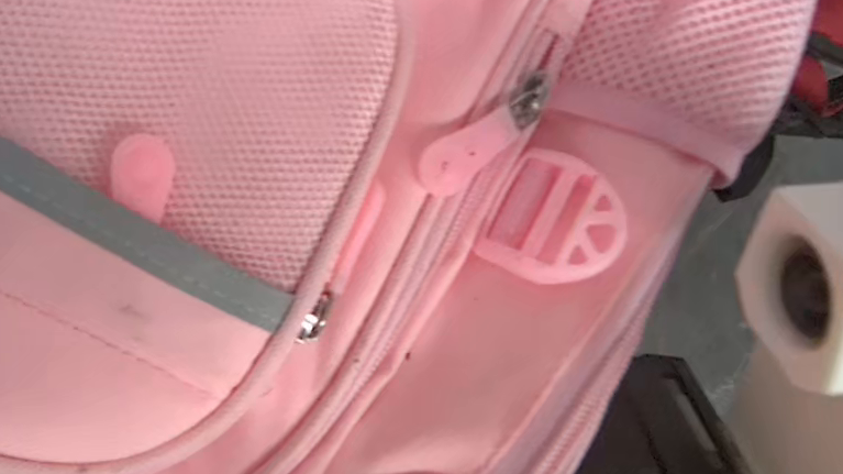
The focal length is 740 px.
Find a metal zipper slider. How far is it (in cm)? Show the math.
Location: (455, 160)
Opposite edges: (422, 182), (548, 94)
Apparent size = √((548 − 422)² + (182 − 94)²) = 154 px
True size ≈ 3.9 cm
Distance from the camera = focal length × true size / apparent size = 740 × 3.9 / 154 = 18.7 cm
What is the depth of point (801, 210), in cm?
14.8
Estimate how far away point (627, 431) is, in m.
0.20
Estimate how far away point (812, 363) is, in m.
0.14
